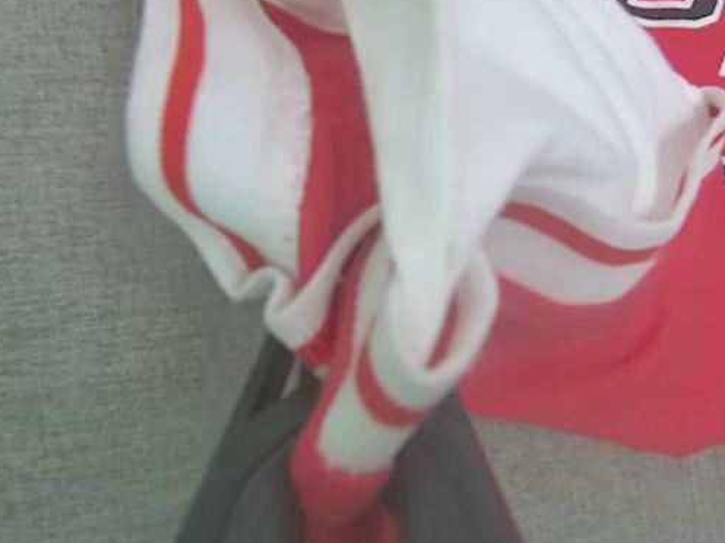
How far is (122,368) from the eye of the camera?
15.4 centimetres

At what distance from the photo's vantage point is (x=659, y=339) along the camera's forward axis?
0.180m

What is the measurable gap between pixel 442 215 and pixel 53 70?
0.126m

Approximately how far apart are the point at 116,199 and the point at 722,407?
16.5 cm

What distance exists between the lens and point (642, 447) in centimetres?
19.6

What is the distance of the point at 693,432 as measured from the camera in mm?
196

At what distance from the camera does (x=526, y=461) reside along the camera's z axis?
18.4 centimetres

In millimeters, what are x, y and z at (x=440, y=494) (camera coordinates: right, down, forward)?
(7, 21, 69)

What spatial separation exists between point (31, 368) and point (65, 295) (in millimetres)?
16

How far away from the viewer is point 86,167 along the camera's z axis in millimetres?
158

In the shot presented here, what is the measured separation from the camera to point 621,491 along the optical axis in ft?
0.633

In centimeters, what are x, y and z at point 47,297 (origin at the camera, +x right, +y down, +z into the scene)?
(-6.5, 0.5, 15.1)

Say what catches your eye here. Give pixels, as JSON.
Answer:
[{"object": "white sleeve", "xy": [462, 111]}]

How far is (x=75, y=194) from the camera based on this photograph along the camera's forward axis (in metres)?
0.156
